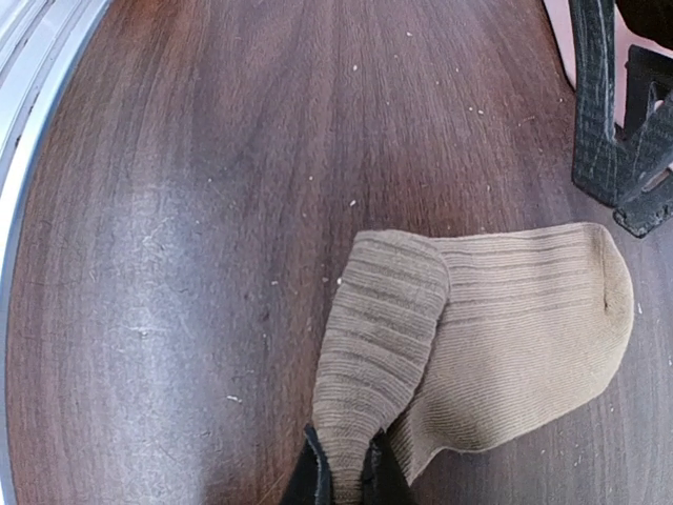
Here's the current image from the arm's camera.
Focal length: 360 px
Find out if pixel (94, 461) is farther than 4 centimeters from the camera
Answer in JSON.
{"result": true}

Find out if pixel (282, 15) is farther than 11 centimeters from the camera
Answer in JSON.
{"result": true}

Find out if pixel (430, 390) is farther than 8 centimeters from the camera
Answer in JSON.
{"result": true}

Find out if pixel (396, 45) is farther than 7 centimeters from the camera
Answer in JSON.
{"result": true}

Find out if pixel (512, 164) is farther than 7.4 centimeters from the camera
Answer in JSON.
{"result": true}

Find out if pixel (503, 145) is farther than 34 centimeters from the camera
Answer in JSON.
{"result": false}

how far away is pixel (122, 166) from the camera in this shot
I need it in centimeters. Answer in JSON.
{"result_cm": 11.1}

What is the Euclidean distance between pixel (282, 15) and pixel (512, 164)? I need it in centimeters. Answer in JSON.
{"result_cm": 13.6}

